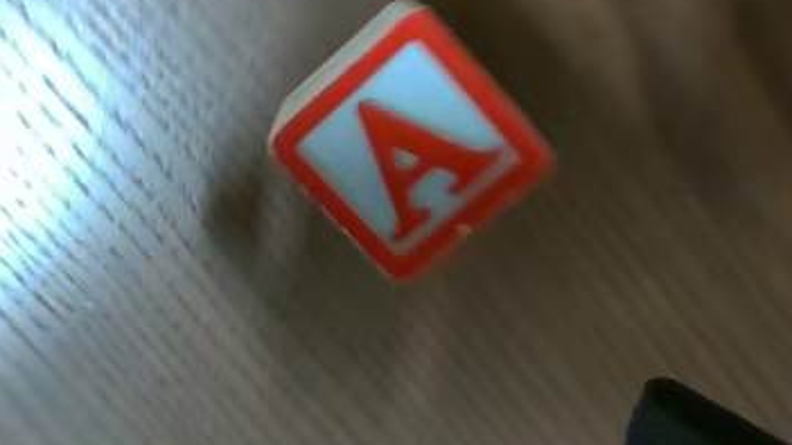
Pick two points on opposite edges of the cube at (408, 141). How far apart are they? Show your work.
Physical size ≈ 3.0 cm
Opposite edges: (328, 214), (486, 72)
Size in pixels = √((486 - 328)² + (214 - 72)²) = 212 px
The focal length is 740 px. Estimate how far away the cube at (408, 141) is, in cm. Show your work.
Depth = focal length × physical size / size in pixels = 740 × 3.0 / 212 = 10.5 cm
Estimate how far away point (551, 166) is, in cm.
13.3
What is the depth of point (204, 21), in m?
0.131
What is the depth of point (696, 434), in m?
0.079
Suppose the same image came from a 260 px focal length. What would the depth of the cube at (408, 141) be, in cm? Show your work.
Depth = focal length × physical size / size in pixels = 260 × 3.0 / 212 = 3.7 cm
